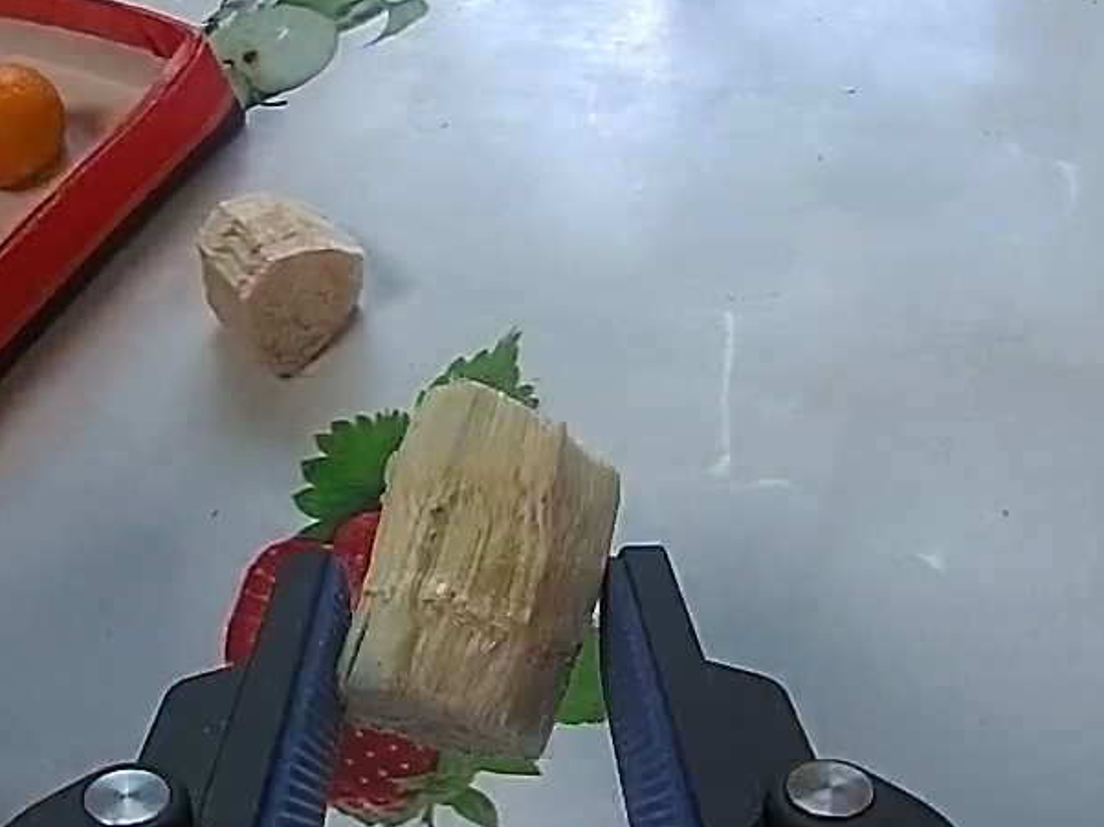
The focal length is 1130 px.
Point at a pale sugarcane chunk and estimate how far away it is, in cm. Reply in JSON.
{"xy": [492, 538], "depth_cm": 11.5}
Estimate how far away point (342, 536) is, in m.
0.205
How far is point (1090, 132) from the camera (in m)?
0.221
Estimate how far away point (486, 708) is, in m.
0.109
